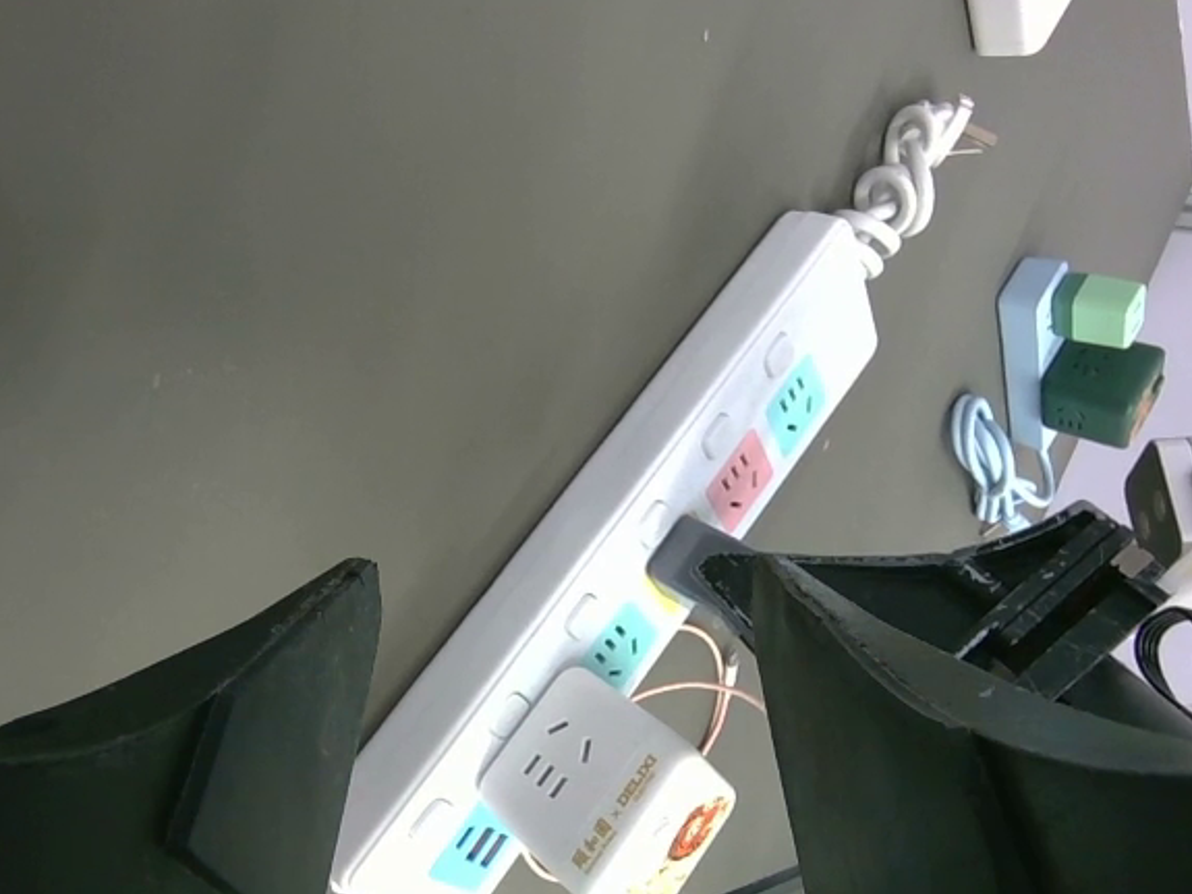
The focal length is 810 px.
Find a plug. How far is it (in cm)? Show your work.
Location: (604, 793)
Endpoints: (516, 732), (693, 866)
Size in pixels = √((693 − 516)² + (866 − 732)²) = 222 px
Physical size ≈ 7.3 cm
Depth = focal length × physical size / size in pixels = 810 × 7.3 / 222 = 26.6 cm
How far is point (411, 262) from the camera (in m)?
0.22
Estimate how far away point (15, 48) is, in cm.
15.1
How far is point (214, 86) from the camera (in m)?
0.18
